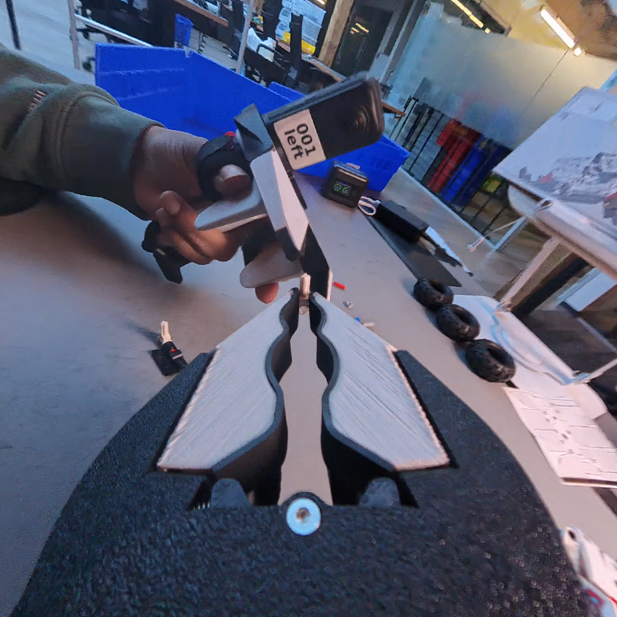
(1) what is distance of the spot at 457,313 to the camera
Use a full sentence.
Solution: Seen from the camera, the spot at 457,313 lies at a depth of 397 mm.
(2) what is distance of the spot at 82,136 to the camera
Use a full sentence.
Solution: Seen from the camera, the spot at 82,136 lies at a depth of 232 mm.
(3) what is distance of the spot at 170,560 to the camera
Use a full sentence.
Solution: Seen from the camera, the spot at 170,560 lies at a depth of 44 mm.
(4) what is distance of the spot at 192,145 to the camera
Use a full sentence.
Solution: Seen from the camera, the spot at 192,145 lies at a depth of 219 mm.
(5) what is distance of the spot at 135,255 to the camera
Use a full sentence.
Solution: Seen from the camera, the spot at 135,255 lies at a depth of 273 mm.
